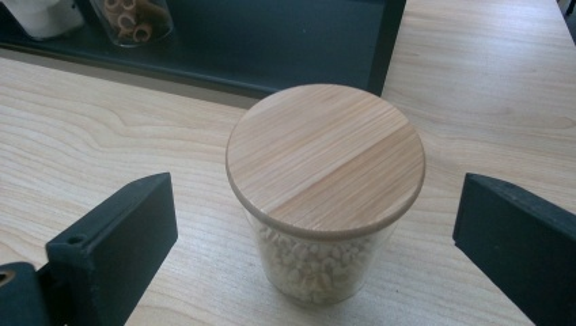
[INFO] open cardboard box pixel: Not in the image.
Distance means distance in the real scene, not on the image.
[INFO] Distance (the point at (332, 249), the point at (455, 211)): 11.5 cm.
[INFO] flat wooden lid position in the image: (326, 158)
